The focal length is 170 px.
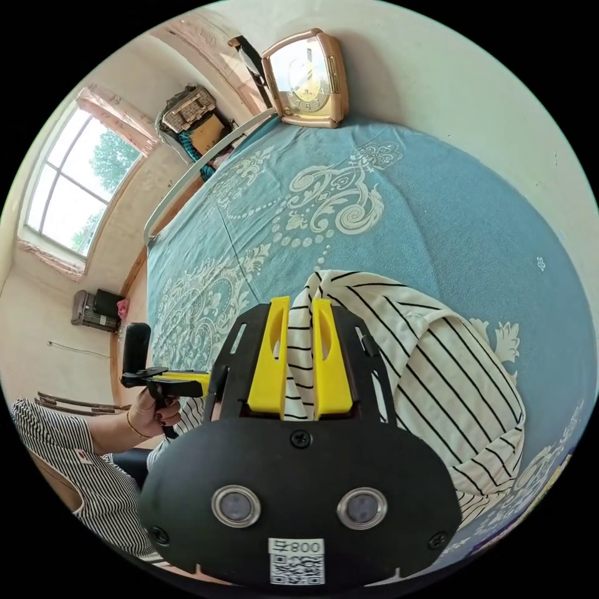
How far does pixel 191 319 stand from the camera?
0.406 m

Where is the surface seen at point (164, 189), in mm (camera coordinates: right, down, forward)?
(-2192, -1890, 1979)

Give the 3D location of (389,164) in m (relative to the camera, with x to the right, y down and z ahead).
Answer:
(0.203, -0.313, 0.284)

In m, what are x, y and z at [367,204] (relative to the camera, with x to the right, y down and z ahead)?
(0.130, -0.189, 0.286)

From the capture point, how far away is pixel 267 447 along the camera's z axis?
42mm

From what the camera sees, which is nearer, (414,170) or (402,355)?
(402,355)

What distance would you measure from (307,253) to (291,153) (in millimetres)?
423

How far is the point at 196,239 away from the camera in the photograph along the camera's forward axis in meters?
0.517

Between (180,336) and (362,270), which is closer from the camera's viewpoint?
(362,270)

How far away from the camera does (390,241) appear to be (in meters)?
0.252

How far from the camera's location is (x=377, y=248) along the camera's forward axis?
25.9cm

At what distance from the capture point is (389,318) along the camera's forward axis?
223 mm

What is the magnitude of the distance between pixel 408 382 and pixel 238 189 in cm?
68.2

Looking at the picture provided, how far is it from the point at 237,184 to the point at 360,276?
1.868ft

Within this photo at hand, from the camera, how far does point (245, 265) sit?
37.2cm

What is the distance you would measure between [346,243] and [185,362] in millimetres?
452

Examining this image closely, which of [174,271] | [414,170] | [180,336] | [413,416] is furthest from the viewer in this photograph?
[174,271]

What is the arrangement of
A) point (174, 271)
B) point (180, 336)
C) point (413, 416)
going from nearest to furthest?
point (413, 416)
point (180, 336)
point (174, 271)

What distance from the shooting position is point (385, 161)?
289 millimetres

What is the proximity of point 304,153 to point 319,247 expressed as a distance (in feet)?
1.237

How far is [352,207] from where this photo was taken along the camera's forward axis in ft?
0.979

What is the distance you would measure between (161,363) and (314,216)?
0.584m

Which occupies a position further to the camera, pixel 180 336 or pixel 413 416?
pixel 180 336
